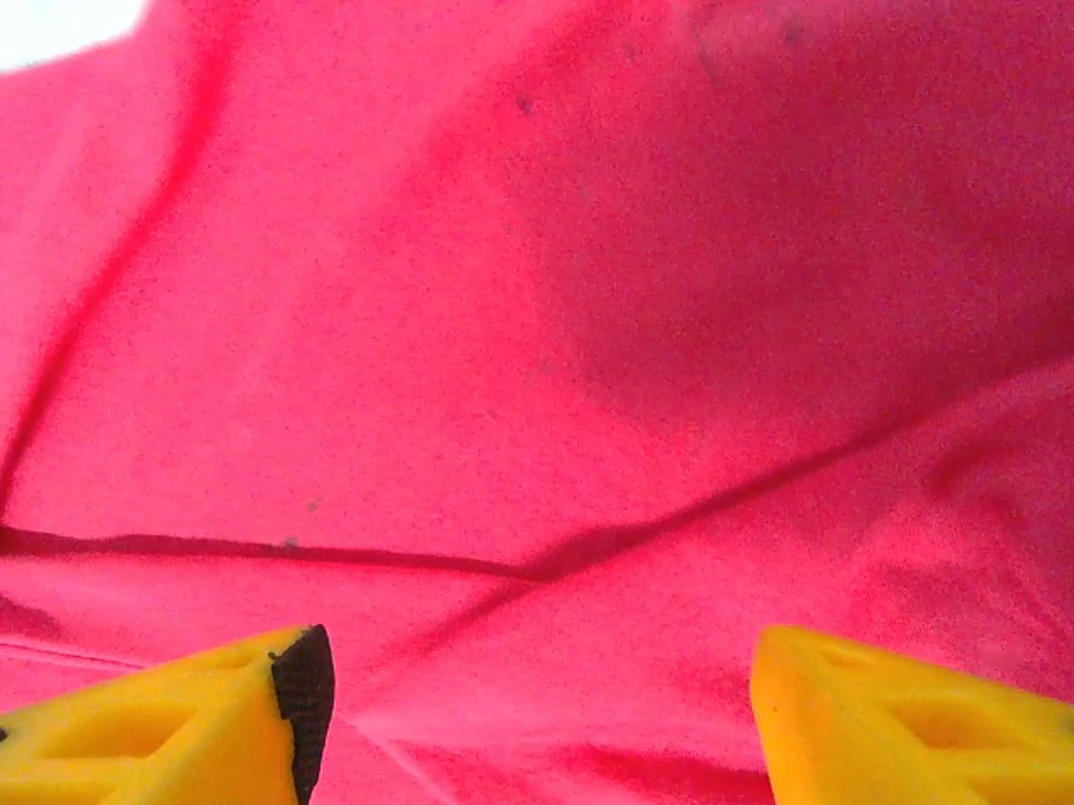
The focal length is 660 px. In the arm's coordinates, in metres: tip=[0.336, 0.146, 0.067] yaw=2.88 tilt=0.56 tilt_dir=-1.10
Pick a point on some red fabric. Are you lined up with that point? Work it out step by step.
Red fabric: at (546, 347)
Spot straight below the gripper: (642, 557)
Gap right in the picture ~ -0.023 m
Gap up in the picture ~ 0.047 m
Picture right, in the arm's axes = (cos(yaw), sin(yaw)) = (cos(2.88), sin(2.88)) = (-0.966, 0.259)
Picture up, in the arm's axes = (-sin(yaw), cos(yaw)) = (-0.259, -0.966)
Move = gap right * picture right + gap up * picture up = -0.023 * (-0.966, 0.259) + 0.047 * (-0.259, -0.966) = (0.010, -0.051) m
Target = tip + move = (0.336, 0.146) + (0.010, -0.051) = (0.346, 0.095) m
Length of the move = sqrt(0.010**2 + (-0.051)**2) = 0.052 m
Lined up (within 0.02 m)? 0.052 >= 0.02, so no
